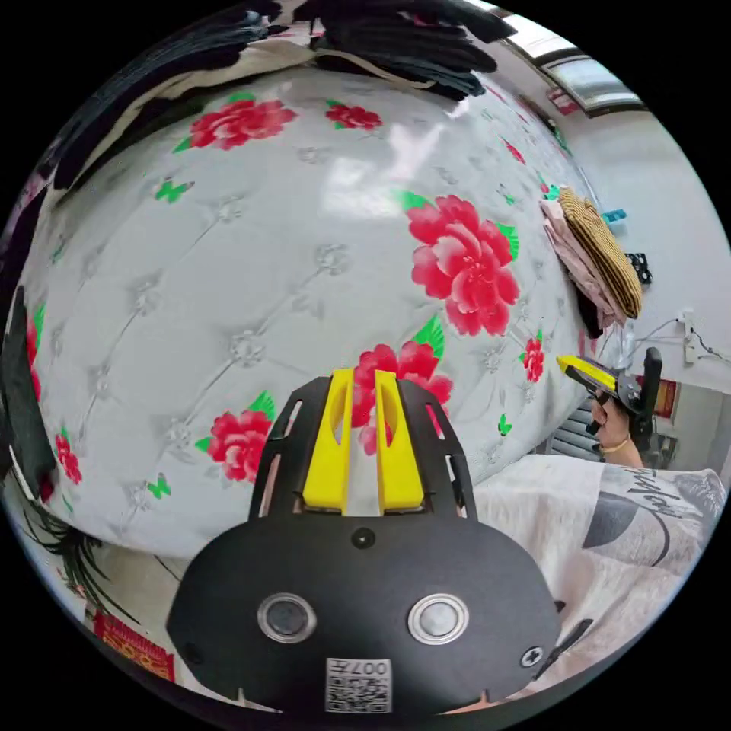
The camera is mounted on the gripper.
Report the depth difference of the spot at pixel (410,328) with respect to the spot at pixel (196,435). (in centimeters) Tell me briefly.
It's 4.7 cm farther away.

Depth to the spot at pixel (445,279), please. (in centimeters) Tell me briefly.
Somewhere near 15.4 cm.

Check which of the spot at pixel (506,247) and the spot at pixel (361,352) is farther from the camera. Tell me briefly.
That would be the spot at pixel (506,247).

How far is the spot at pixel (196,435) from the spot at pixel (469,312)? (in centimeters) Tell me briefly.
Approximately 22.1 cm.

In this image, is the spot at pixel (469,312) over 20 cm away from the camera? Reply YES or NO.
NO

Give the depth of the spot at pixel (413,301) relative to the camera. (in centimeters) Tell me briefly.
The camera is 14.7 cm from the spot at pixel (413,301).

